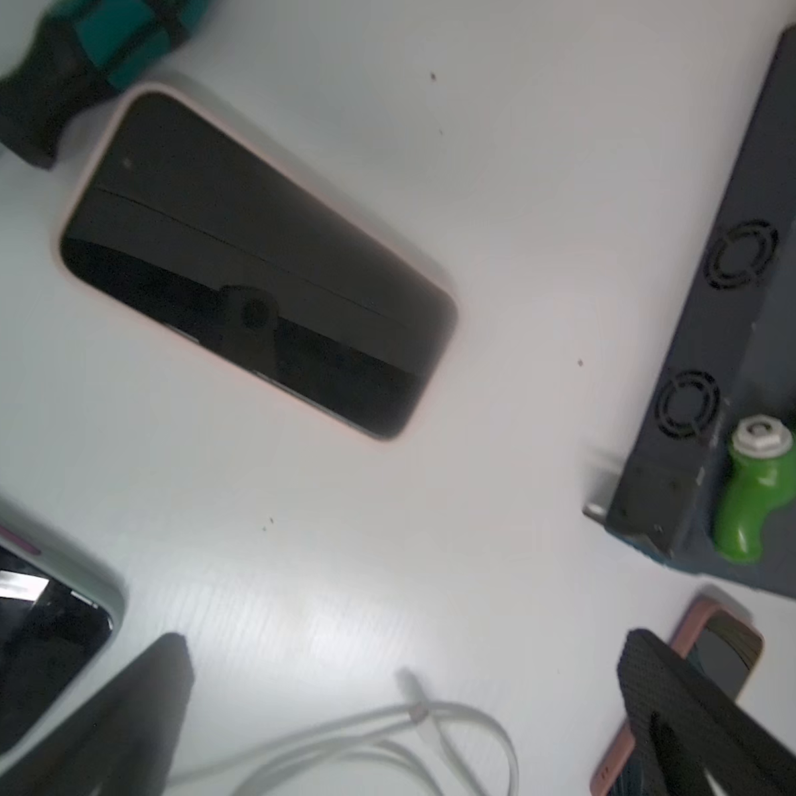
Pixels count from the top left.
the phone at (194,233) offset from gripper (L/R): 8 cm left.
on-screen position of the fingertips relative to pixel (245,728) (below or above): Above.
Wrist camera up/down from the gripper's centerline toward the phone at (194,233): Up.
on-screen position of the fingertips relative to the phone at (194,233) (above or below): Below.
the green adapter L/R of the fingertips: Right.
